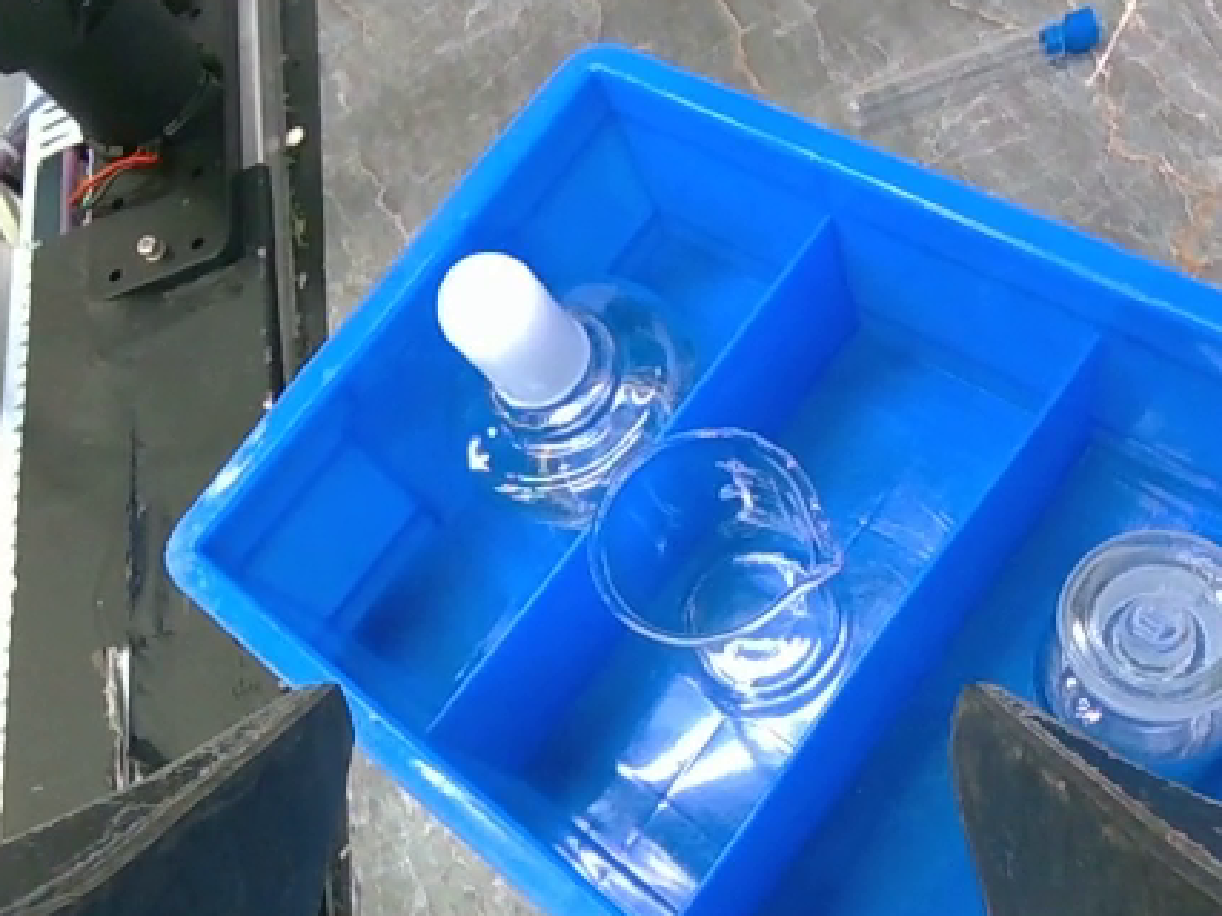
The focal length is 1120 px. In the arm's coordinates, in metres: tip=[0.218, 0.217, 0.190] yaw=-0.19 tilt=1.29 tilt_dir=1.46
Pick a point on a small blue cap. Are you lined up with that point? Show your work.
Small blue cap: pixel (1077, 32)
Where the gripper would land if lowered vertically: (818, 891)
Offset right in the picture ≈ 0.107 m
Offset up in the picture ≈ 0.274 m
Picture right, in the arm's axes = (cos(yaw), sin(yaw)) = (cos(-0.19), sin(-0.19)) = (0.982, -0.189)
Picture up, in the arm's axes = (-sin(yaw), cos(yaw)) = (0.189, 0.982)
Move = offset right · picture right + offset up · picture up = 0.107 · (0.982, -0.189) + 0.274 · (0.189, 0.982) = (0.157, 0.249) m
Goal = tip + move = (0.218, 0.217) + (0.157, 0.249) = (0.375, 0.466) m
Distance to move = √(0.157² + 0.249²) = 0.294 m
Lined up (within 0.02 m)? 0.294 ≥ 0.02, so no
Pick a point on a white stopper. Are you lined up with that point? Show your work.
White stopper: pixel (505, 322)
Where the gripper would land if lowered vertically: (818, 891)
Offset right in the picture ≈ -0.057 m
Offset up in the picture ≈ 0.127 m
Picture right, in the arm's axes = (cos(yaw), sin(yaw)) = (cos(-0.19), sin(-0.19)) = (0.982, -0.189)
Picture up, in the arm's axes = (-sin(yaw), cos(yaw)) = (0.189, 0.982)
Move = offset right · picture right + offset up · picture up = -0.057 · (0.982, -0.189) + 0.127 · (0.189, 0.982) = (-0.032, 0.135) m
Goal = tip + move = (0.218, 0.217) + (-0.032, 0.135) = (0.186, 0.352) m
Distance to move = √((-0.032)² + 0.135²) = 0.139 m
Lined up (within 0.02 m)? 0.139 ≥ 0.02, so no
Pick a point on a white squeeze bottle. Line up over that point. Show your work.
White squeeze bottle: pixel (588, 370)
Where the gripper would land if lowered vertically: (818, 891)
Offset right in the picture ≈ -0.046 m
Offset up in the picture ≈ 0.132 m
Picture right, in the arm's axes = (cos(yaw), sin(yaw)) = (cos(-0.19), sin(-0.19)) = (0.982, -0.189)
Picture up, in the arm's axes = (-sin(yaw), cos(yaw)) = (0.189, 0.982)
Move = offset right · picture right + offset up · picture up = -0.046 · (0.982, -0.189) + 0.132 · (0.189, 0.982) = (-0.020, 0.138) m
Goal = tip + move = (0.218, 0.217) + (-0.020, 0.138) = (0.198, 0.355) m
Distance to move = √((-0.020)² + 0.138²) = 0.139 m
Lined up to begin with (within 0.02 m)? 0.139 ≥ 0.02, so no
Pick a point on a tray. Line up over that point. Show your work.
Tray: pixel (1000, 390)
Where the gripper would land if lowered vertically: (818, 891)
Offset right in the picture ≈ 0.065 m
Offset up in the picture ≈ 0.141 m
Picture right, in the arm's axes = (cos(yaw), sin(yaw)) = (cos(-0.19), sin(-0.19)) = (0.982, -0.189)
Picture up, in the arm's axes = (-sin(yaw), cos(yaw)) = (0.189, 0.982)
Move = offset right · picture right + offset up · picture up = 0.065 · (0.982, -0.189) + 0.141 · (0.189, 0.982) = (0.090, 0.126) m
Goal = tip + move = (0.218, 0.217) + (0.090, 0.126) = (0.308, 0.343) m
Distance to move = √(0.090² + 0.126²) = 0.155 m
Lined up to begin with (within 0.02 m)? 0.155 ≥ 0.02, so no
